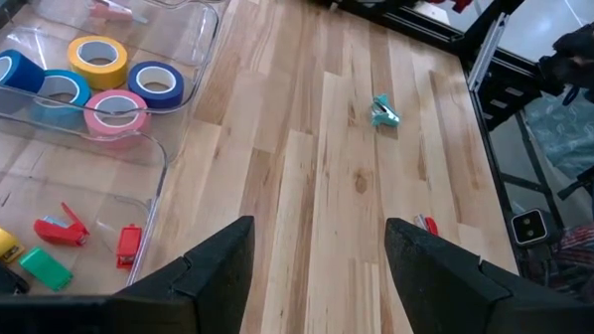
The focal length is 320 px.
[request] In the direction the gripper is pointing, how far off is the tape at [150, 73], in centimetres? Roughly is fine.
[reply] 31 centimetres
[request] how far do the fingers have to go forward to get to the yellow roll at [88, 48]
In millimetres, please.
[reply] 308 millimetres
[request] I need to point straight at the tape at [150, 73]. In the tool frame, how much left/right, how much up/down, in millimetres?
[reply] left: 184 millimetres, up: 47 millimetres
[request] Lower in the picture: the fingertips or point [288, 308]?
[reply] point [288, 308]
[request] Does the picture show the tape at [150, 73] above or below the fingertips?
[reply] above
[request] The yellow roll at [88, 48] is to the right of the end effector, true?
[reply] no
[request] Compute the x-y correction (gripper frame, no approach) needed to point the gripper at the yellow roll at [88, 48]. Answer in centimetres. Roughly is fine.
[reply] left: 25 centimetres, up: 7 centimetres
